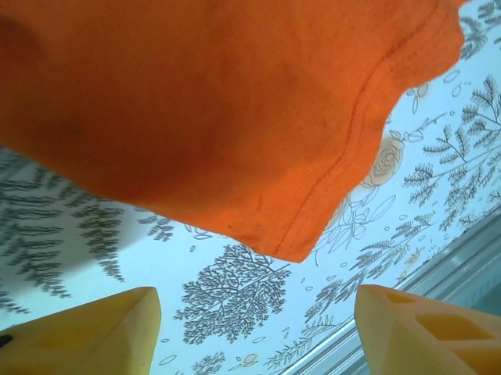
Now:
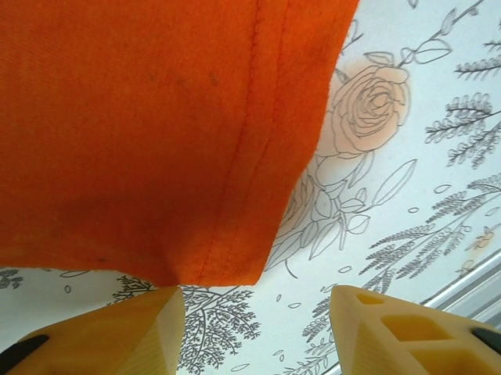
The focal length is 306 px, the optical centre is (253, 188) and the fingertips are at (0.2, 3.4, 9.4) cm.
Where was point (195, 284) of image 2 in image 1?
[271, 256]
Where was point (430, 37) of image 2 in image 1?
[417, 129]
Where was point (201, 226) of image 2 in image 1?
[289, 213]
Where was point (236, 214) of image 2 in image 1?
[310, 209]
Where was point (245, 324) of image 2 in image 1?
[277, 299]
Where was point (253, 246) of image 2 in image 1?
[311, 233]
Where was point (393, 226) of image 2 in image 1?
[375, 238]
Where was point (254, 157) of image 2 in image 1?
[338, 173]
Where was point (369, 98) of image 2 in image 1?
[385, 154]
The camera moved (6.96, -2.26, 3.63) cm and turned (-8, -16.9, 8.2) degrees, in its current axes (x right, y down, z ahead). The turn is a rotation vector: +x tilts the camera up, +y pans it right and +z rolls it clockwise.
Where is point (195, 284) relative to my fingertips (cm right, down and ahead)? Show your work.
Match in image 1: (271, 256)
Lens distortion: small
Without the rotation = (271, 256) rotated by (8, 16.9, -8.2) degrees = (372, 205)
Shift in x = 372 - 195 = 177 px
Pixels from centre = 372 - 253 = 119 px
Depth = (focal length × move right - pixels from centre × move ahead) / shift = (306 × 6.96 - 119 × 3.63) / 177 = (2129.76 - 431.97) / 177 = 1697.79 / 177 = 9.6 cm
Right of the camera = (x - centre x) × depth / focal length = (195 - 253) × 9.6 / 306 = -1.8 cm
Down from the camera = (y - centre y) × depth / focal length = (284 - 188) × 9.6 / 306 = 3.0 cm
Offset = (right, down, depth) - fingertips = (-1.8, 3.0, 9.6) - (0.2, 3.4, 9.4) = (-2.0, -0.4, 0.2) cm
Between the fingers? maybe
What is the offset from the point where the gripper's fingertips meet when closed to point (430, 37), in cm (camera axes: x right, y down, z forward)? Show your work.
Match in image 1: (417, 129)
Lens distortion: small
Without the rotation = (417, 129) rotated by (8, 16.9, -8.2) degrees = (555, 24)
Shift in x = 555 - 430 = 125 px
Pixels from centre = 555 - 253 = 302 px
Depth = (focal length × move right - pixels from centre × move ahead) / shift = (306 × 6.96 - 302 × 3.63) / 125 = (2129.76 - 1096.26) / 125 = 1033.5 / 125 = 8.3 cm
Right of the camera = (x - centre x) × depth / focal length = (430 - 253) × 8.3 / 306 = 4.8 cm
Down from the camera = (y - centre y) × depth / focal length = (37 - 188) × 8.3 / 306 = -4.1 cm
Offset = (right, down, depth) - fingertips = (4.8, -4.1, 8.3) - (0.2, 3.4, 9.4) = (4.6, -7.5, -1.1) cm
Between the fingers? no
